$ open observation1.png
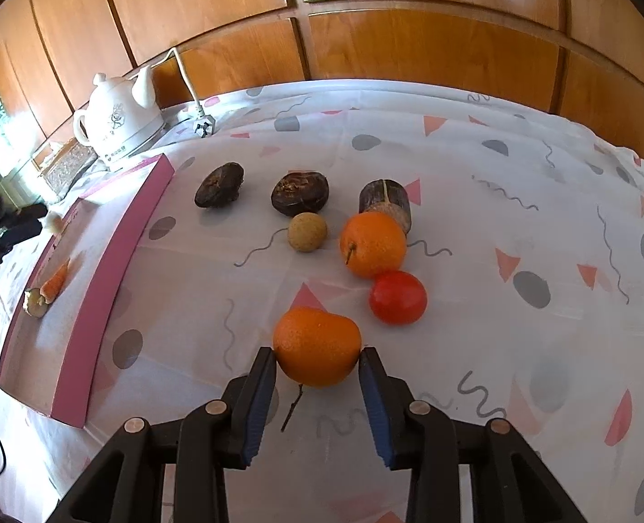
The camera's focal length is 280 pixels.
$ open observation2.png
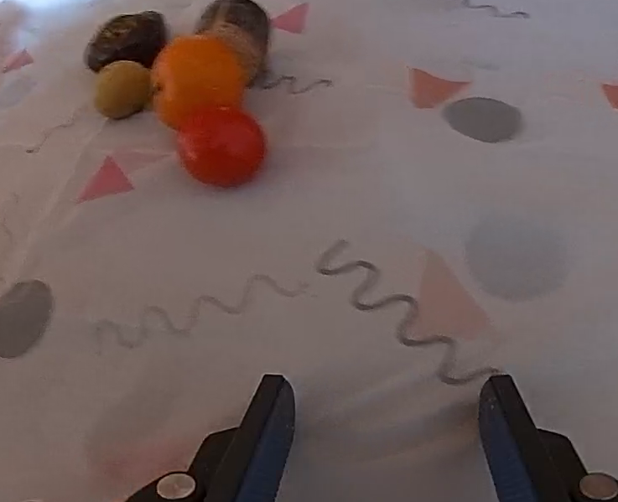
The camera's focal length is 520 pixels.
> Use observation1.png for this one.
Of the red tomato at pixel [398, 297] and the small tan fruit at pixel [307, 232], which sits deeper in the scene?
the small tan fruit
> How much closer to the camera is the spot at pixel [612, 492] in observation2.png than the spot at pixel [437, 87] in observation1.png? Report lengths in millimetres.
245 mm
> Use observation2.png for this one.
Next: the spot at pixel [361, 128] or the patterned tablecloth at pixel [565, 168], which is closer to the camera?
the patterned tablecloth at pixel [565, 168]
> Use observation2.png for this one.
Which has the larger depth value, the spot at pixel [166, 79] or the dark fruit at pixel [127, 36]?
the dark fruit at pixel [127, 36]
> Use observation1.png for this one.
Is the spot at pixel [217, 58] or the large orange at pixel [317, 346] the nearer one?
the large orange at pixel [317, 346]
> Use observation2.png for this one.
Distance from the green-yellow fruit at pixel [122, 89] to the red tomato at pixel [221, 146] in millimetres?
76 mm
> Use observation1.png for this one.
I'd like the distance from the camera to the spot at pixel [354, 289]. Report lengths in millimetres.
164 mm
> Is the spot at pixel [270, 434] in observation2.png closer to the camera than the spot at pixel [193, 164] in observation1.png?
yes
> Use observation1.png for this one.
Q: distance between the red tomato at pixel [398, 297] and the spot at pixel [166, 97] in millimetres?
602 mm
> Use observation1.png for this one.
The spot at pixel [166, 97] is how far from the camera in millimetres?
444 mm
